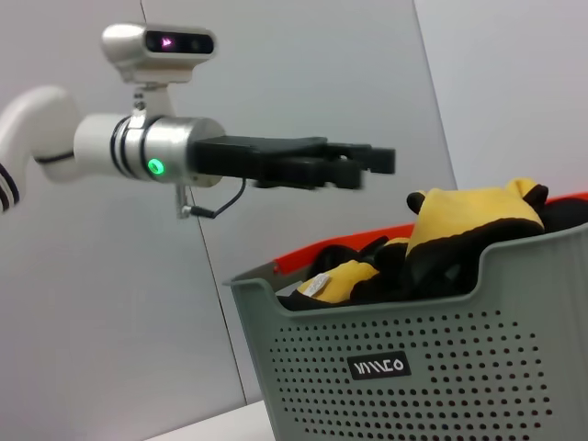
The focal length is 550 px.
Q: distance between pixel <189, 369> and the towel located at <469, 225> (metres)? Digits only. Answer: 0.476
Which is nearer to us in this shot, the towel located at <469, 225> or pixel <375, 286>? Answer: towel located at <469, 225>
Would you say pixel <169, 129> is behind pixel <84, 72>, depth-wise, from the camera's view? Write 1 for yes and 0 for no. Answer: 0
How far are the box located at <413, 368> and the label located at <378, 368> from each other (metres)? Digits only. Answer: 0.032
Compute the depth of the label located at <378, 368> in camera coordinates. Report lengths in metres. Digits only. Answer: 0.486
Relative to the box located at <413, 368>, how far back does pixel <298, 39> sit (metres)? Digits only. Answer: 0.323
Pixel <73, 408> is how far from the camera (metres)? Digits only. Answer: 0.726
